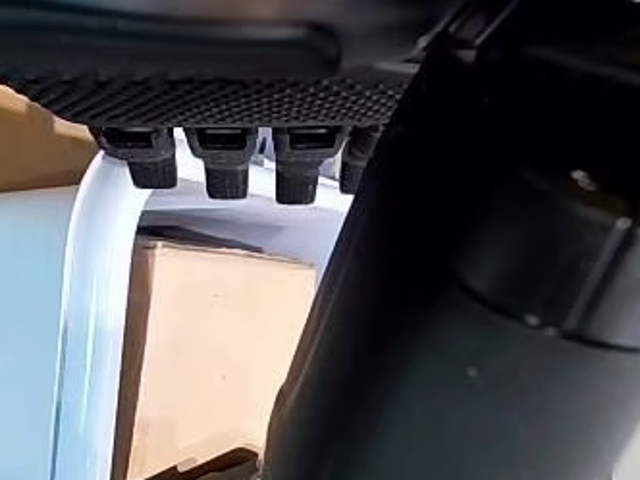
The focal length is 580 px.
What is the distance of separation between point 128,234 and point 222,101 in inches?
8.07

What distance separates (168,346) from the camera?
411 millimetres

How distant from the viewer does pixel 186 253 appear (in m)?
0.415

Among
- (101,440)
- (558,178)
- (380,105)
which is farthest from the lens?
(101,440)

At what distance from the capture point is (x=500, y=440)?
0.210 ft

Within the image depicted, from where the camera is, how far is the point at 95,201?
264mm

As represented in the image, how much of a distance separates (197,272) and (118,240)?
0.529 feet

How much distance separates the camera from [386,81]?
0.065 m

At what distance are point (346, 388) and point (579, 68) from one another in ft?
0.131

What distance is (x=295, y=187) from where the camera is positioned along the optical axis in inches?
6.28

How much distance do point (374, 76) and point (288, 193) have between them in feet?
0.343

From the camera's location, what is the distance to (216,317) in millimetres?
452

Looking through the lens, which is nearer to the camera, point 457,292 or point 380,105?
point 457,292

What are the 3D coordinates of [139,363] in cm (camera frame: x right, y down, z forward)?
(-12.3, 8.4, 39.0)

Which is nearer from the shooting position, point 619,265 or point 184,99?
point 619,265

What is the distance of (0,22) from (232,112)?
41 millimetres

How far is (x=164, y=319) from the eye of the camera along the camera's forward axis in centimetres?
40.6

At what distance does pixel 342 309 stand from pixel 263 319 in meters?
0.441

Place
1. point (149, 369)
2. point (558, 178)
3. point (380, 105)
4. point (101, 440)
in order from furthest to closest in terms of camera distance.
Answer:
point (149, 369) > point (101, 440) > point (380, 105) > point (558, 178)

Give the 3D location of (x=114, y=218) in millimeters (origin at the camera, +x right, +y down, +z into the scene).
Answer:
(-96, -10, 267)

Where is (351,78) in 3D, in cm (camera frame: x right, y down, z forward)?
(0.3, -1.7, 6.3)

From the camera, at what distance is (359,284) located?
0.064 meters

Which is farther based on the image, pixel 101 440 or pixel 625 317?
pixel 101 440
